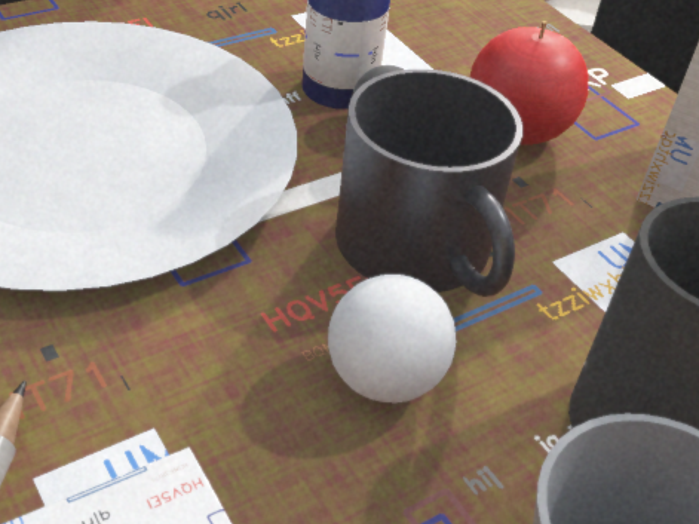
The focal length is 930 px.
Question: Find the distance between the plate near (69, 156) and the camera. Round it.
Answer: 52 cm

Question: Find the distance between the mug near (426, 201) and the camera. Round it.
Answer: 44 cm

Question: Find the distance between the ball near (392, 339) and the camera. Round it.
Answer: 39 cm

Question: Find the distance between the spot at (247, 147) and the camera. Round it.
Answer: 53 cm

Question: Find the distance between the spot at (410, 83) and the camera. Round it.
Answer: 48 cm

Question: Find the distance between the spot at (183, 55) and the camera. Round it.
Answer: 59 cm

Question: What depth does the camera see the spot at (383, 364) at? Round it.
Answer: 39 cm

Question: I want to know how far the spot at (221, 441) is from the camera. Round it.
Answer: 40 cm

